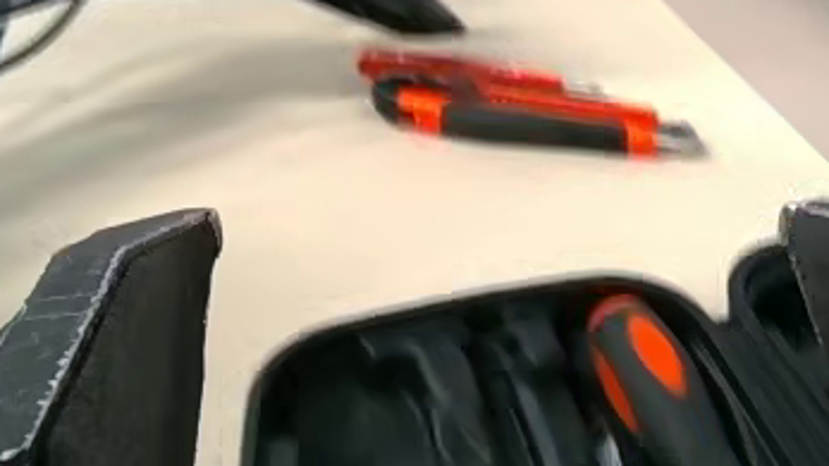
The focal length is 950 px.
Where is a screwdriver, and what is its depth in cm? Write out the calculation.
Pixel: (655, 390)
Endpoints: (642, 443), (713, 395)
Span in pixels = sqrt((713 - 642)**2 + (443 - 395)**2) = 86 px
Actual span ~ 2.4 cm
Depth = focal length * actual span / span in pixels = 950 * 2.4 / 86 = 26.5 cm
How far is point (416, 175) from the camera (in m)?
0.407
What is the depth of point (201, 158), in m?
0.422
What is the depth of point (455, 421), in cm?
26.3
